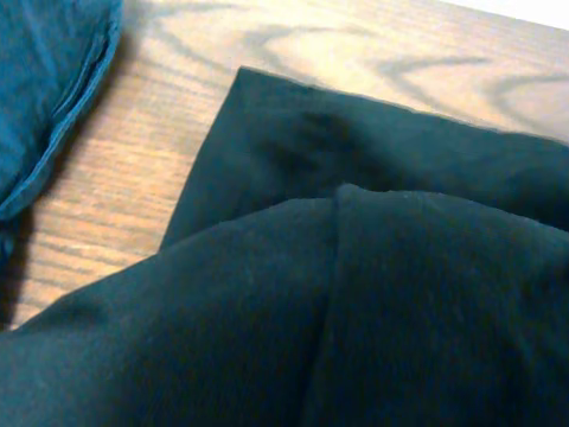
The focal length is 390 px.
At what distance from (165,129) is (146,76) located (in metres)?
0.047

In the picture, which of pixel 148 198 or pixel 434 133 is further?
pixel 434 133

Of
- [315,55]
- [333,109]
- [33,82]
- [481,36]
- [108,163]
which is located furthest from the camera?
[481,36]

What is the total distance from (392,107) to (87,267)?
0.765ft

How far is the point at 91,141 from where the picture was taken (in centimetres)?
25.3

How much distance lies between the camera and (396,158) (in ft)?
0.867

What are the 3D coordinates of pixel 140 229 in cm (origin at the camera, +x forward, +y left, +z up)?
(23.6, 8.7, -1.0)

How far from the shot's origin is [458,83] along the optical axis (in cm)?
31.6

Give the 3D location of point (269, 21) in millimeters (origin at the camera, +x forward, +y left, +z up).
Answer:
(312, 12, 156)

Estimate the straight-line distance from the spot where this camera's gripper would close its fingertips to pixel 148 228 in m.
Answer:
0.166

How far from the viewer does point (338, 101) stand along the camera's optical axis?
27.9 cm

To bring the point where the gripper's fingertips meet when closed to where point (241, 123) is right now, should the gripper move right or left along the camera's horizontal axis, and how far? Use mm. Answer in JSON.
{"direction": "left", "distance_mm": 30}

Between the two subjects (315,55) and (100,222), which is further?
(315,55)

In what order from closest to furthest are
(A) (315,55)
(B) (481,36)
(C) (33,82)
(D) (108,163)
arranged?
(C) (33,82) → (D) (108,163) → (A) (315,55) → (B) (481,36)

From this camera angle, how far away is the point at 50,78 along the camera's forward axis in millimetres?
225

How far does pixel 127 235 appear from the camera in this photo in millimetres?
233

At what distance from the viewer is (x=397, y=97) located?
11.87 inches

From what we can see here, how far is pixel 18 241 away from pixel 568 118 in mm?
418

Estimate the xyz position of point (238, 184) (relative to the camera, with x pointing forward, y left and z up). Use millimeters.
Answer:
(242, 28, 18)

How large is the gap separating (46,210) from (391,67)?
0.271 metres

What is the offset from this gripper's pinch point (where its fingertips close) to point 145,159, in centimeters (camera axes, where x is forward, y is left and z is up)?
(15.8, 9.2, 6.9)

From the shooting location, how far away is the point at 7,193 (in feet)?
0.649

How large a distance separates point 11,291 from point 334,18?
0.304 m

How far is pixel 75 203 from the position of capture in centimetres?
23.6

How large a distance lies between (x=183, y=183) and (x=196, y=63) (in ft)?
0.324
